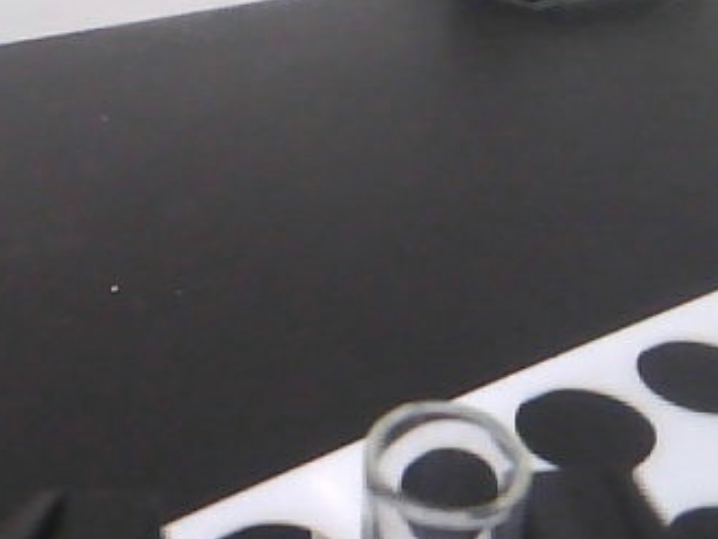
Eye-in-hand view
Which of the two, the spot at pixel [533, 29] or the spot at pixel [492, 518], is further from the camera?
spot at pixel [533, 29]
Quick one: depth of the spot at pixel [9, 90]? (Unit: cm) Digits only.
55.4
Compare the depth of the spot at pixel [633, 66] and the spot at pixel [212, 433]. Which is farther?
spot at pixel [633, 66]
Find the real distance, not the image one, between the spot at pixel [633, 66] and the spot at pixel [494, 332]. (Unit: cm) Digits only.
26.5
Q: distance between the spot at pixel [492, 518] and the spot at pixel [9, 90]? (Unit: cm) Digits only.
51.2
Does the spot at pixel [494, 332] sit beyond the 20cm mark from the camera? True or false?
True
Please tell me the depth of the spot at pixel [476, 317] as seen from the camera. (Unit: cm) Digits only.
38.1
